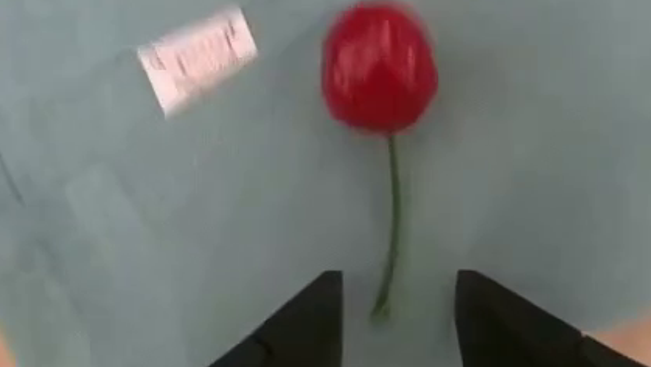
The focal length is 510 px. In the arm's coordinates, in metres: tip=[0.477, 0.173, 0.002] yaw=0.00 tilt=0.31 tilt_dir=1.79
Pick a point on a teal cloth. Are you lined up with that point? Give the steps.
Teal cloth: pixel (631, 148)
Where the gripper would land: (408, 286)
Gap right in the image ≈ 0.047 m
Gap up in the image ≈ 0.030 m
Image right, in the arm's axes = (cos(yaw), sin(yaw)) = (cos(0.00), sin(0.00)) = (1.000, 0.000)
Image up, in the arm's axes = (-sin(yaw), cos(yaw)) = (0.000, 1.000)
Move = gap right · image right + gap up · image up = 0.047 · (1.000, 0.000) + 0.030 · (0.000, 1.000) = (0.047, 0.030) m
New position = tip + move = (0.477, 0.173) + (0.047, 0.030) = (0.524, 0.203) m
Distance to move = √(0.047² + 0.030²) = 0.056 m
Lined up (within 0.02 m)? 0.056 ≥ 0.02, so no
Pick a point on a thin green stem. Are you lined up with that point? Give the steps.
Thin green stem: pixel (382, 304)
Where the gripper would land: (408, 286)
Gap right in the image ≈ -0.006 m
Gap up in the image ≈ -0.004 m
Image right, in the arm's axes = (cos(yaw), sin(yaw)) = (cos(0.00), sin(0.00)) = (1.000, 0.000)
Image up, in the arm's axes = (-sin(yaw), cos(yaw)) = (0.000, 1.000)
Move = gap right · image right + gap up · image up = -0.006 · (1.000, 0.000) + (-0.004) · (0.000, 1.000) = (-0.006, -0.004) m
New position = tip + move = (0.477, 0.173) + (-0.006, -0.004) = (0.471, 0.169) m
Distance to move = √((-0.006)² + (-0.004)²) = 0.007 m
Lined up (within 0.02 m)? 0.007 < 0.02, so yes
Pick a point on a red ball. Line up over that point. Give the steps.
Red ball: pixel (379, 66)
Where the gripper would land: (408, 286)
Gap right in the image ≈ -0.006 m
Gap up in the image ≈ 0.044 m
Image right, in the arm's axes = (cos(yaw), sin(yaw)) = (cos(0.00), sin(0.00)) = (1.000, 0.000)
Image up, in the arm's axes = (-sin(yaw), cos(yaw)) = (0.000, 1.000)
Move = gap right · image right + gap up · image up = -0.006 · (1.000, 0.000) + 0.044 · (0.000, 1.000) = (-0.006, 0.044) m
New position = tip + move = (0.477, 0.173) + (-0.006, 0.044) = (0.471, 0.217) m
Distance to move = √((-0.006)² + 0.044²) = 0.044 m
Already lined up (within 0.02 m)? 0.044 ≥ 0.02, so no
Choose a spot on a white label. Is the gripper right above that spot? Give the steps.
White label: pixel (188, 61)
Where the gripper would land: (408, 286)
Gap right in the image ≈ -0.049 m
Gap up in the image ≈ 0.049 m
Image right, in the arm's axes = (cos(yaw), sin(yaw)) = (cos(0.00), sin(0.00)) = (1.000, 0.000)
Image up, in the arm's axes = (-sin(yaw), cos(yaw)) = (0.000, 1.000)
Move = gap right · image right + gap up · image up = -0.049 · (1.000, 0.000) + 0.049 · (0.000, 1.000) = (-0.049, 0.049) m
New position = tip + move = (0.477, 0.173) + (-0.049, 0.049) = (0.428, 0.222) m
Distance to move = √((-0.049)² + 0.049²) = 0.069 m
Lined up (within 0.02 m)? 0.069 ≥ 0.02, so no
